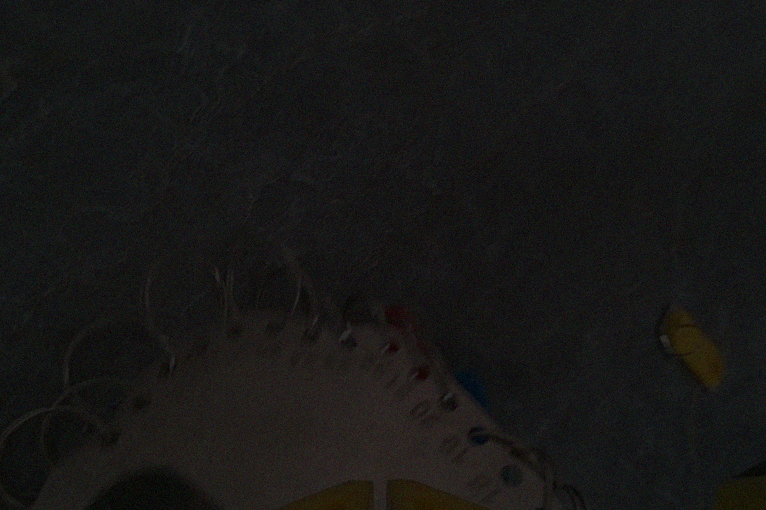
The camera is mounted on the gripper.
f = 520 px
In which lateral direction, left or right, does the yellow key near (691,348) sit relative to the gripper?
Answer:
Right
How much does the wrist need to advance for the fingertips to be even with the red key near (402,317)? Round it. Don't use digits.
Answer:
Eight centimetres
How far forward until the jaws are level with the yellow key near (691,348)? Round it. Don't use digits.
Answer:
Fourteen centimetres
